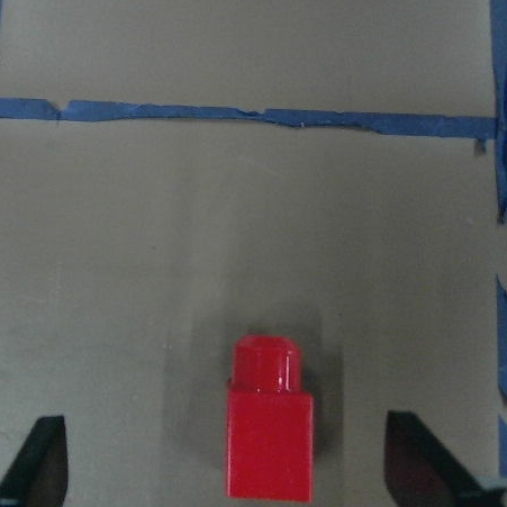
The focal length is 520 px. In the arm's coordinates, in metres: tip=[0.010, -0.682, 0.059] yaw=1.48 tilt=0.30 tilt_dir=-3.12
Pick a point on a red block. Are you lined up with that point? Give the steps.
Red block: pixel (268, 403)
Going straight down, the gripper lands at: (218, 400)
Error right in the image ≈ 0.017 m
Error up in the image ≈ 0.004 m
Image right, in the arm's axes = (cos(yaw), sin(yaw)) = (cos(1.48), sin(1.48)) = (0.091, 0.996)
Image up, in the arm's axes = (-sin(yaw), cos(yaw)) = (-0.996, 0.091)
Move = error right × image right + error up × image up = 0.017 × (0.091, 0.996) + 0.004 × (-0.996, 0.091) = (-0.002, 0.017) m
Target = tip + move = (0.010, -0.682) + (-0.002, 0.017) = (0.008, -0.665) m
Distance to move = √((-0.002)² + 0.017²) = 0.017 m
Lined up (within 0.02 m)? 0.017 < 0.02, so yes
